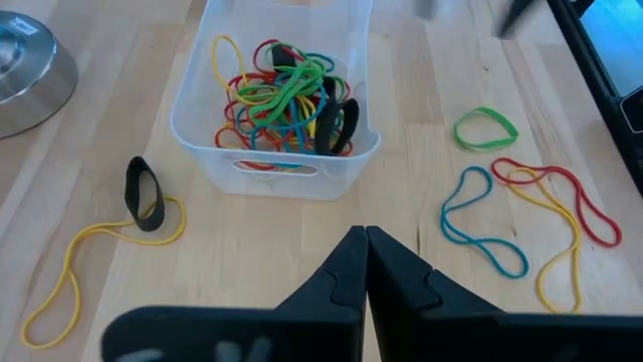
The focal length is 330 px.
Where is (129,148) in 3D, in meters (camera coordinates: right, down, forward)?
(-0.173, -0.032, 0.287)

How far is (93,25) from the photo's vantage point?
35.2 centimetres

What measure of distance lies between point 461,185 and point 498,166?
4.9 centimetres

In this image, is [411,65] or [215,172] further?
[411,65]

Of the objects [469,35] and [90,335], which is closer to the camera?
[90,335]

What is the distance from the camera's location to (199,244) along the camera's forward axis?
25.3 cm

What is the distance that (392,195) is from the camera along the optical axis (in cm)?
28.8

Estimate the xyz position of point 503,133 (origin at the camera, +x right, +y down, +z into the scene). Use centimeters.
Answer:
(18.6, -5.3, 33.5)

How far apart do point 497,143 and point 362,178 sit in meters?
0.148

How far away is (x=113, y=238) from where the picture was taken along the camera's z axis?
0.817 feet

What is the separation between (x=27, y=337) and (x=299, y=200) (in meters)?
0.207

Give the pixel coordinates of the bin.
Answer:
(273, 166)

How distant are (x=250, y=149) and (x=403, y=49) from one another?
0.221 m

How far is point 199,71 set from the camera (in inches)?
10.09

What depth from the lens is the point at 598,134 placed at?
0.346m

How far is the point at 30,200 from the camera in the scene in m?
0.257

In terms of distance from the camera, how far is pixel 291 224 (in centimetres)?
26.7

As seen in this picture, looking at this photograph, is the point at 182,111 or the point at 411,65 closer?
the point at 182,111
